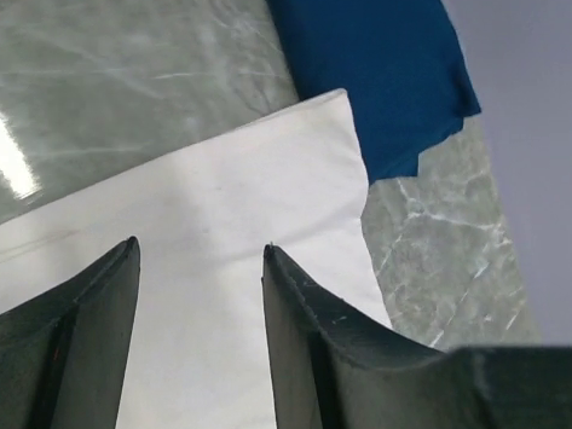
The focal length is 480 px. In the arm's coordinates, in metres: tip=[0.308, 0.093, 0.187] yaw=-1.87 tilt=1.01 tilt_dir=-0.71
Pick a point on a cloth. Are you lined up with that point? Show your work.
Cloth: at (359, 16)
Spot straight below the gripper: (60, 225)
Error right in the picture ≈ 0.233 m
Error up in the picture ≈ 0.172 m
Picture right, in the arm's axes = (cos(yaw), sin(yaw)) = (cos(-1.87), sin(-1.87)) = (-0.295, -0.956)
Picture up, in the arm's axes = (-sin(yaw), cos(yaw)) = (0.956, -0.295)
Move = error right × picture right + error up × picture up = 0.233 × (-0.295, -0.956) + 0.172 × (0.956, -0.295) = (0.096, -0.273) m
New position = tip + move = (0.308, 0.093) + (0.096, -0.273) = (0.404, -0.180) m
Distance to move = √(0.096² + (-0.273)²) = 0.289 m
Lined up (within 0.02 m)? 0.289 ≥ 0.02, so no
